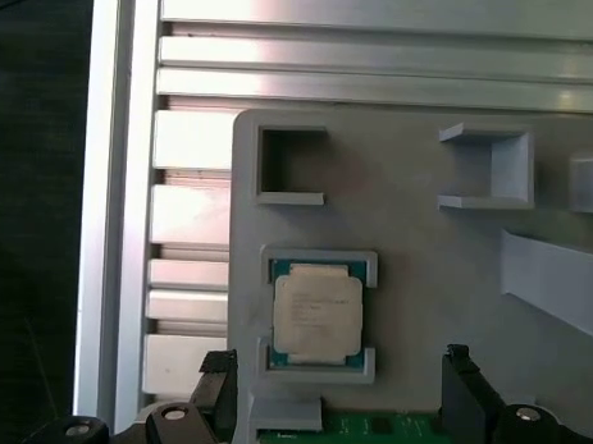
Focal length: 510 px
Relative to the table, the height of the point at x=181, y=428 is 16.6 centimeters.
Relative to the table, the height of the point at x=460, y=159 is 0.0 centimeters.
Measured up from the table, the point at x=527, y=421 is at 16.1 centimeters.
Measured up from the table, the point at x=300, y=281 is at 1.7 centimeters.
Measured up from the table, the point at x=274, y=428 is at 2.3 centimeters.
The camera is 26.8 centimeters above the table.
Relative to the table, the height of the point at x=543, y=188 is 0.0 centimeters.
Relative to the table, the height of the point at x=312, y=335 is 1.6 centimeters.
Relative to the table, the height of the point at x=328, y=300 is 1.7 centimeters.
